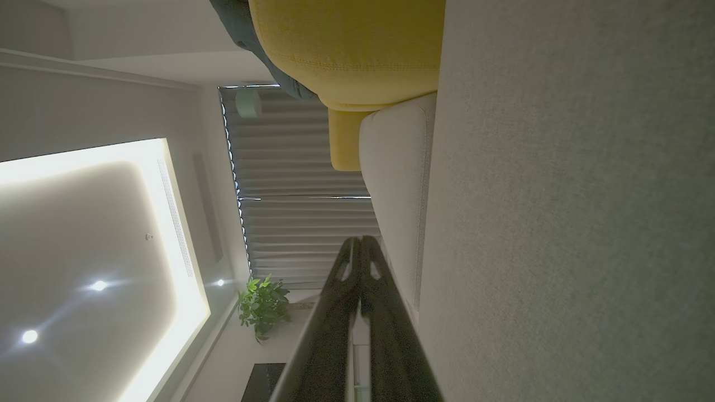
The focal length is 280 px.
Q1. Depth to the spot at pixel (199, 59), please.
(A) 101 centimetres
(B) 324 centimetres
(C) 181 centimetres
(D) 56 centimetres
A1. C

Q2. Could you estimate how far the spot at pixel (591, 252) is from the camera?
(A) 2 centimetres
(B) 3 centimetres
(C) 13 centimetres
(D) 7 centimetres
A2. C

Q3. For the spot at pixel (141, 186) and the spot at pixel (245, 187), which is farther from the camera?
(A) the spot at pixel (245, 187)
(B) the spot at pixel (141, 186)
A3. A

Q4. nearer the camera? the spot at pixel (458, 38) or the spot at pixel (160, 343)
(A) the spot at pixel (458, 38)
(B) the spot at pixel (160, 343)
A4. A

